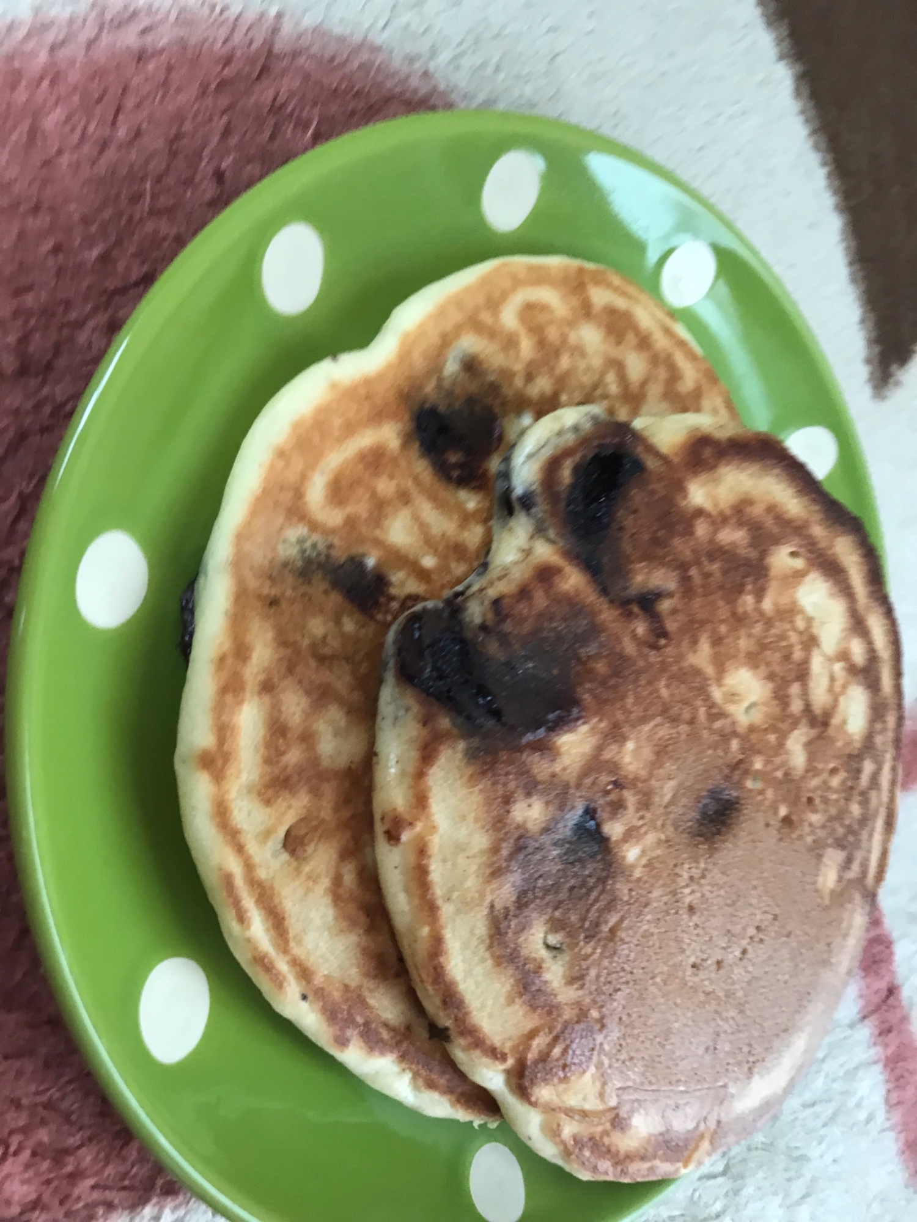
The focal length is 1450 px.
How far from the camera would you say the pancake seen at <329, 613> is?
Around 0.259 metres.

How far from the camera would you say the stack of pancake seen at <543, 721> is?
Around 0.251 metres.

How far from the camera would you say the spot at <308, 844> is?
Around 0.256 metres.

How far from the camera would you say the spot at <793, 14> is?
Around 0.352 metres.

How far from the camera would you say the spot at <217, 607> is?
Around 0.249 metres.

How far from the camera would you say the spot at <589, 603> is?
Around 0.258 metres.

